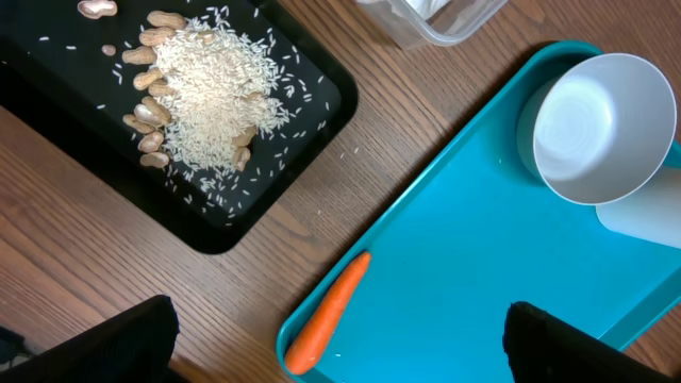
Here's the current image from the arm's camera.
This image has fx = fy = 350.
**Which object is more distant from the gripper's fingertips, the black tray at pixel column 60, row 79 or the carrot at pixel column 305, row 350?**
The black tray.

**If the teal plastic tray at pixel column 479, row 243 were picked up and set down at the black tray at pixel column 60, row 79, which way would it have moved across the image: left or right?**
Left.

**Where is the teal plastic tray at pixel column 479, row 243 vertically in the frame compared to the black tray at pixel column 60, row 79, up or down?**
Down.

